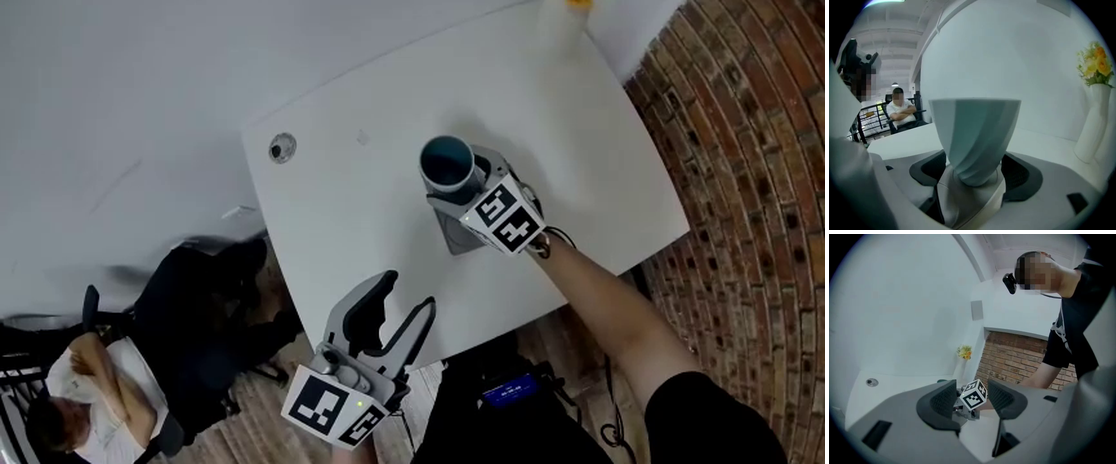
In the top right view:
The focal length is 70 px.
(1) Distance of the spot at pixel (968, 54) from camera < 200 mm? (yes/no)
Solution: No.
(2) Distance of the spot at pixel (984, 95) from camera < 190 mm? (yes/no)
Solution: No.
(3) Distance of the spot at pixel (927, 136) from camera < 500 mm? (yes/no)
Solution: Yes.
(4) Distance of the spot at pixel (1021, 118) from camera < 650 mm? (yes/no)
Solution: Yes.
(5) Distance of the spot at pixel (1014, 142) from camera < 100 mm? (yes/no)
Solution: No.
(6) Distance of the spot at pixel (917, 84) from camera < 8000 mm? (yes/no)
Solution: Yes.
